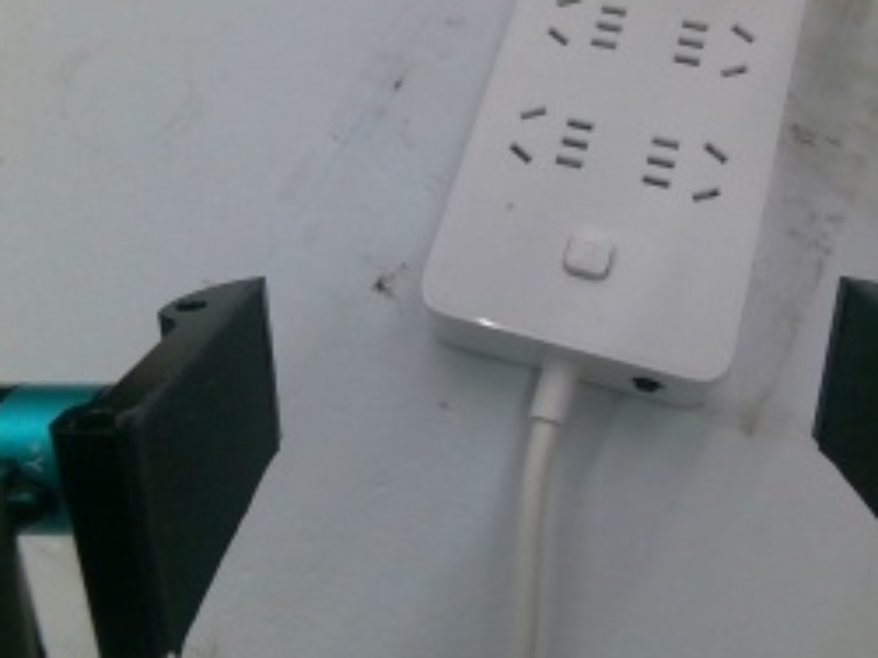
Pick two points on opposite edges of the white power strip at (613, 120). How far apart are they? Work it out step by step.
Real size ~ 8.4 cm
Edges: (487, 94), (771, 154)
Size in the image = sqrt((771 - 487)**2 + (154 - 94)**2) = 290 px
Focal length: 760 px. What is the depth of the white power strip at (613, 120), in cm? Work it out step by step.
Depth = focal length * real size / size in the image = 760 * 8.4 / 290 = 22.0 cm
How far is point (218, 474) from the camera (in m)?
0.089
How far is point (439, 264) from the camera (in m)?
0.211
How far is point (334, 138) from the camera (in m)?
0.263
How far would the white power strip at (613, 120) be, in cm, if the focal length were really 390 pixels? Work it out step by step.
Depth = focal length * real size / size in the image = 390 * 8.4 / 290 = 11.3 cm
